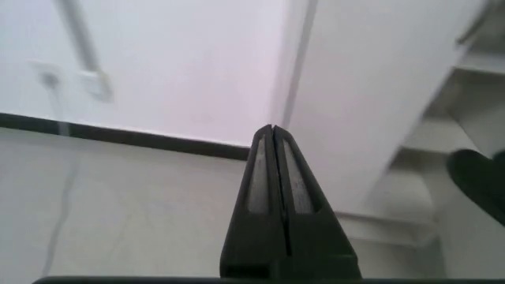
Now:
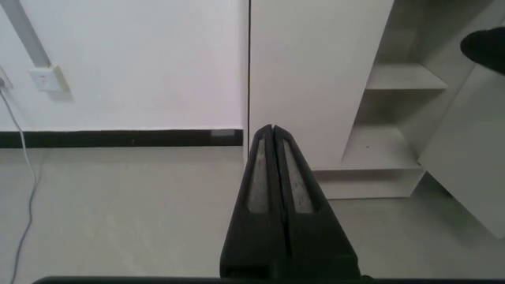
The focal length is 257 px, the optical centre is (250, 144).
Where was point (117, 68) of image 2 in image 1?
[158, 80]
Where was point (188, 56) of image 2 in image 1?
[227, 79]
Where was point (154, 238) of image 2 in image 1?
[172, 247]
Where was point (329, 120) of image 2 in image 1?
[354, 174]
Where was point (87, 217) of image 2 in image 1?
[116, 215]
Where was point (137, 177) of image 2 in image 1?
[163, 182]
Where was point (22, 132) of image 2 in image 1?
[64, 123]
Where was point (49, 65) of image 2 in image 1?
[97, 70]
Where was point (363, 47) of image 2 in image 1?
[402, 122]
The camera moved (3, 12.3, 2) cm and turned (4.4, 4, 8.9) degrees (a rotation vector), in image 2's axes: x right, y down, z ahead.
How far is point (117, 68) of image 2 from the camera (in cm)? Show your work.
Same point in image 1: (158, 80)
Lens distortion: small
Corrected for the turn = (158, 80) rotated by (-4.4, -4, -8.9) degrees = (131, 116)
Shift in y = 116 - 68 = 48 px
Pixels from centre = 116 - 144 = -28 px
Depth = (focal length * move down - pixels from centre * move ahead) / shift = (257 * 12.3 - (-28) * 2) / 48 = (3161.1 - (-56)) / 48 = 3217.1 / 48 = 67.0 cm
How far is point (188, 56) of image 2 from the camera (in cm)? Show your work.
Same point in image 1: (227, 79)
Lens distortion: small
Corrected for the turn = (227, 79) rotated by (-4.4, -4, -8.9) degrees = (201, 105)
Shift in y = 105 - 56 = 49 px
Pixels from centre = 105 - 144 = -39 px
Depth = (focal length * move down - pixels from centre * move ahead) / shift = (257 * 12.3 - (-39) * 2) / 49 = (3161.1 - (-78)) / 49 = 3239.1 / 49 = 66.1 cm
